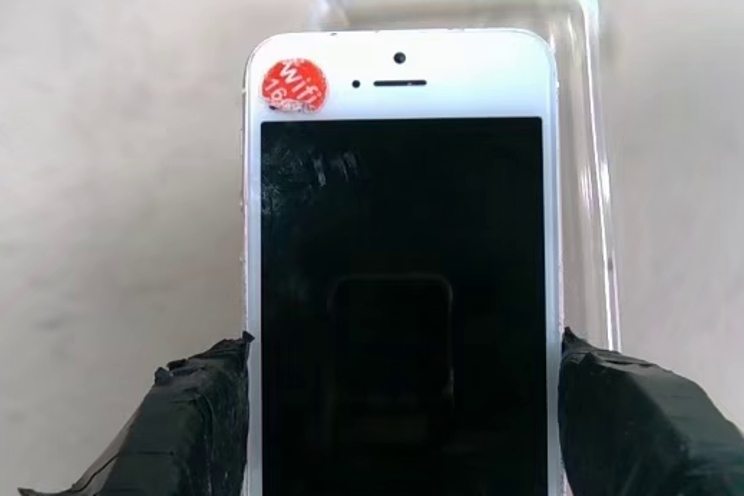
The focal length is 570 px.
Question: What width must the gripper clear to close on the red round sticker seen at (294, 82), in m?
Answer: 0.011

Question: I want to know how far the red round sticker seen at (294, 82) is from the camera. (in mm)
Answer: 96

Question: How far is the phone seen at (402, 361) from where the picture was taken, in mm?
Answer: 93

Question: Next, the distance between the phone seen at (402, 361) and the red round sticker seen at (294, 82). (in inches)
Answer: 2.0

